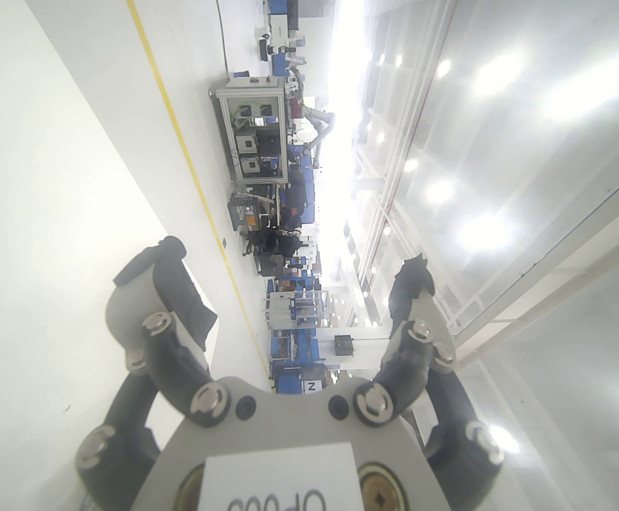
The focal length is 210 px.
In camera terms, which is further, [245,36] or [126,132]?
[245,36]

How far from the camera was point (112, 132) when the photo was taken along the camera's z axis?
4.023ft

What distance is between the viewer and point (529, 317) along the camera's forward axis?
3633 mm

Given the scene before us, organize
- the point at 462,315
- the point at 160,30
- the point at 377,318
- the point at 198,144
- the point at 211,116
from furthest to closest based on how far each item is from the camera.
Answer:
1. the point at 377,318
2. the point at 462,315
3. the point at 211,116
4. the point at 198,144
5. the point at 160,30

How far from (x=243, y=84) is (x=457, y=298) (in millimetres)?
5594

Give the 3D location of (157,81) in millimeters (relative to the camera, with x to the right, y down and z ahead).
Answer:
(-1066, -1306, 1639)

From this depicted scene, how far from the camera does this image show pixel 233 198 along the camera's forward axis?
3.23 meters

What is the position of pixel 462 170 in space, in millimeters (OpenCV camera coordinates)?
(3054, -1546, 3999)

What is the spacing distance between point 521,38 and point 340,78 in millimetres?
3307

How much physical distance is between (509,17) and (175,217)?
514.9 centimetres

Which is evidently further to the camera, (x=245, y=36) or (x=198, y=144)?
(x=245, y=36)

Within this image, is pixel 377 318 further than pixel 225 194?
Yes

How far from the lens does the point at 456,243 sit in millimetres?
4337

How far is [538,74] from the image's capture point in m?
2.81

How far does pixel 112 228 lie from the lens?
1.320ft

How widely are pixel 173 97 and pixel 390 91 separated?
210.60 inches

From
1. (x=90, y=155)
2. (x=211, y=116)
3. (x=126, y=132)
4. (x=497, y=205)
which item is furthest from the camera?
(x=497, y=205)

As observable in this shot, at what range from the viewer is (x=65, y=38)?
990 mm

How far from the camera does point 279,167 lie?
3.48m

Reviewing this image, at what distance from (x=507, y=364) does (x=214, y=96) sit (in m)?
6.53

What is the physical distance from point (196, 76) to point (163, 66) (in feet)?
2.15

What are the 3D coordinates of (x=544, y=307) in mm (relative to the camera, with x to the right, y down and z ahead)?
(3945, 861, 3452)

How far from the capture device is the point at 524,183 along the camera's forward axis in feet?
10.26
